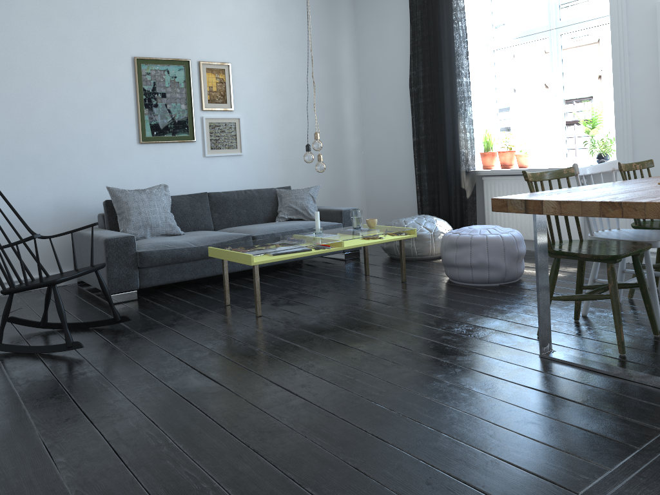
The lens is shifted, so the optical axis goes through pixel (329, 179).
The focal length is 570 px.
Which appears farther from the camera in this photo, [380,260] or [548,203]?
[380,260]

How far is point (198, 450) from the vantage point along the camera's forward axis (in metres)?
1.86

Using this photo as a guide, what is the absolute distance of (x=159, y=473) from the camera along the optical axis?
1734 millimetres

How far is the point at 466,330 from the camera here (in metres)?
3.00

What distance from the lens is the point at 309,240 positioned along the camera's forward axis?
951 centimetres

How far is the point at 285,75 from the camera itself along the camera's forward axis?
633cm

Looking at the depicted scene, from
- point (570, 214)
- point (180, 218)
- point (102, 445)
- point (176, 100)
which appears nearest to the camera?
point (102, 445)

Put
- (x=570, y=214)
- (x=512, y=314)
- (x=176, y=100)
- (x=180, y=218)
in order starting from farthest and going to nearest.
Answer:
1. (x=176, y=100)
2. (x=180, y=218)
3. (x=512, y=314)
4. (x=570, y=214)

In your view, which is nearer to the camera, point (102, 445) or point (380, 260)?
point (102, 445)

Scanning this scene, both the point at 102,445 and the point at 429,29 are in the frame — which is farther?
the point at 429,29

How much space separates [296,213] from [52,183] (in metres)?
2.20

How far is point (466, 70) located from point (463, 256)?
2.22 meters

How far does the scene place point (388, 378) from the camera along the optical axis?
2.38 m

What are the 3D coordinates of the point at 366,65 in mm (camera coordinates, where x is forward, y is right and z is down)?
(6844, 439, -1380)

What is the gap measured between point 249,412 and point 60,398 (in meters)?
0.87

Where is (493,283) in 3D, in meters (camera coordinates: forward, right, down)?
(3.98, 1.15, 0.73)

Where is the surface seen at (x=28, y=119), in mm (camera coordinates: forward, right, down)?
(4786, -2546, -508)

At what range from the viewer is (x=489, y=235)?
399cm

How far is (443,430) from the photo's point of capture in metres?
1.90

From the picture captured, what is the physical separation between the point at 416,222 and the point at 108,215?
2.69 metres

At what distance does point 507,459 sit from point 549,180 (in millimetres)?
1647

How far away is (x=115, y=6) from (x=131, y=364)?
3.66m

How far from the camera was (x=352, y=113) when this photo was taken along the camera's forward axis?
272 inches
